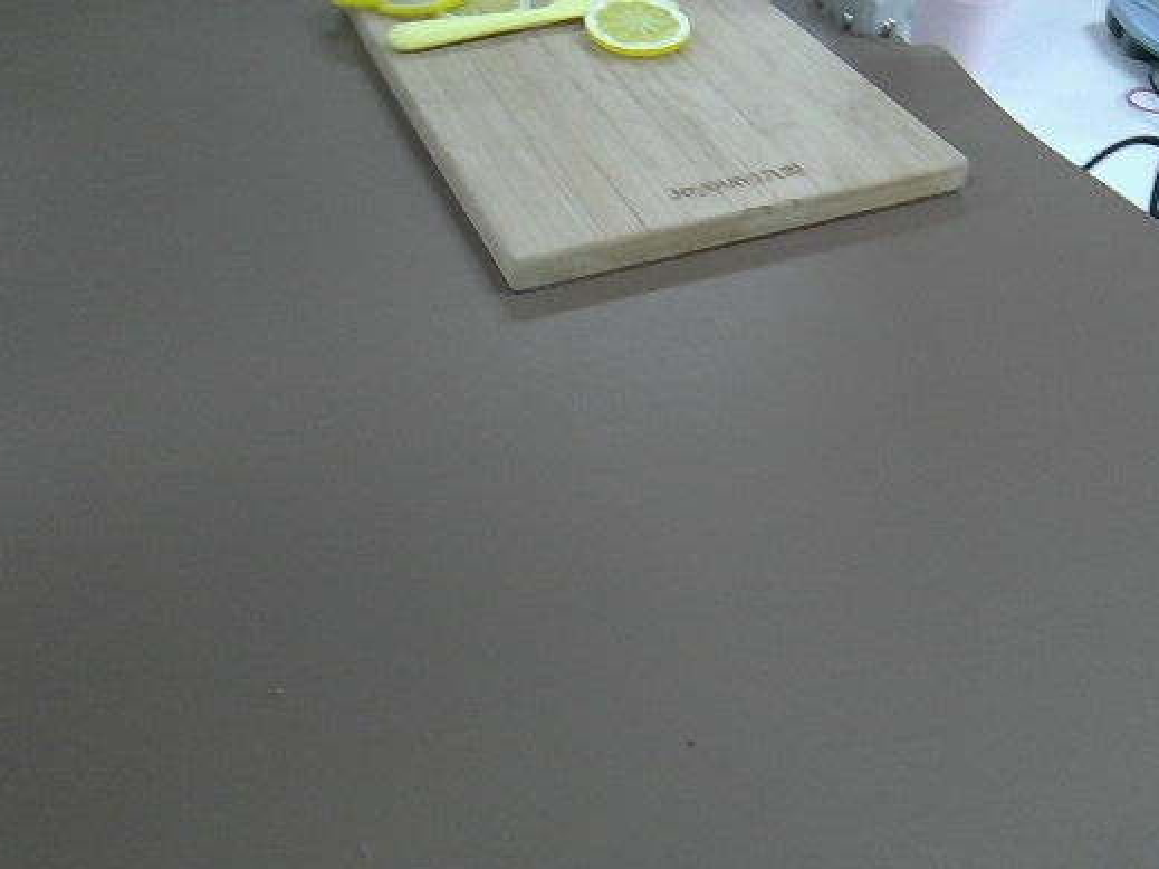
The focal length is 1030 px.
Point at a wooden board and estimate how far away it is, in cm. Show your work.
Location: (592, 161)
Edges: (429, 151), (934, 134)
Span in pixels = √((934 − 429)² + (151 − 134)²) = 505 px
Physical span ≈ 25.4 cm
Depth = focal length × physical span ÷ span in pixels = 1030 × 25.4 ÷ 505 = 51.8 cm
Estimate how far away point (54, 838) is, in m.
0.28
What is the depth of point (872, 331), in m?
0.44
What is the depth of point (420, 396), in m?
0.40
